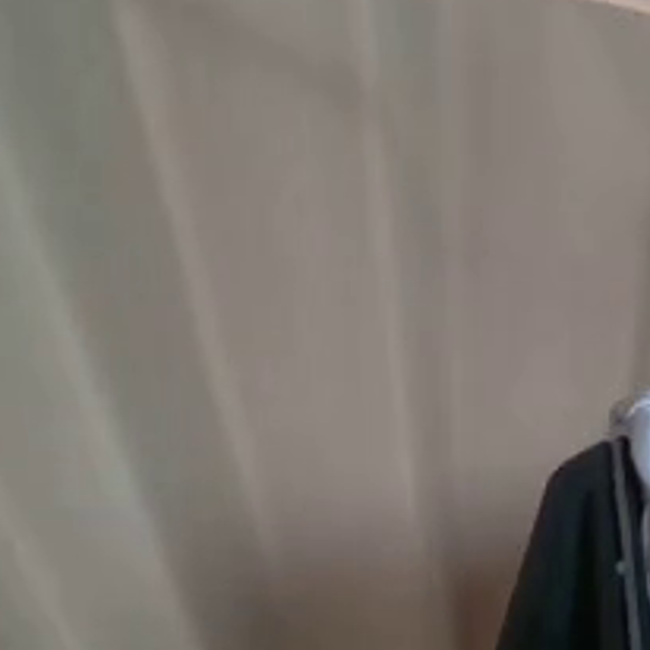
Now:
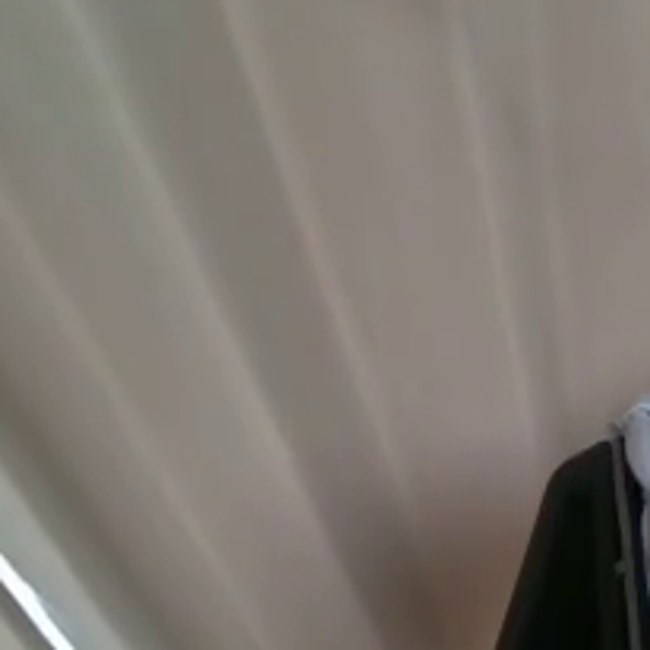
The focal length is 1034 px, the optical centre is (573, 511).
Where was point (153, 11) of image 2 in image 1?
[58, 55]
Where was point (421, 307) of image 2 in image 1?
[311, 382]
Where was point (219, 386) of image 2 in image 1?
[85, 443]
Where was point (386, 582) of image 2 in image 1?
out of view
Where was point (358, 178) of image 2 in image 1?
[259, 246]
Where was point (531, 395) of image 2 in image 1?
[417, 480]
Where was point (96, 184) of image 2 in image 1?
out of view
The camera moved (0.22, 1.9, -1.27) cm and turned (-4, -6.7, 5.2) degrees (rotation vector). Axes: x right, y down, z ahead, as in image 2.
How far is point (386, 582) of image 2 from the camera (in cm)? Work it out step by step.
Match in image 1: out of view, so can't triangulate
Depth ~ 87.7 cm
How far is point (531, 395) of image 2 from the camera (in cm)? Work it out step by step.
Match in image 1: (417, 480)
Lens distortion: small
Corrected for the turn = (417, 480) rotated by (4, 6.7, -5.2) degrees = (533, 417)
Shift in y = 417 - 395 = 22 px
Pixels from centre = 417 - 511 = -94 px
Depth = (focal length * move down - pixels from centre * move ahead) / shift = (1034 * 1.9 - (-94) * (-1.27)) / 22 = (1964.6 - 119.38) / 22 = 1845.22 / 22 = 83.9 cm
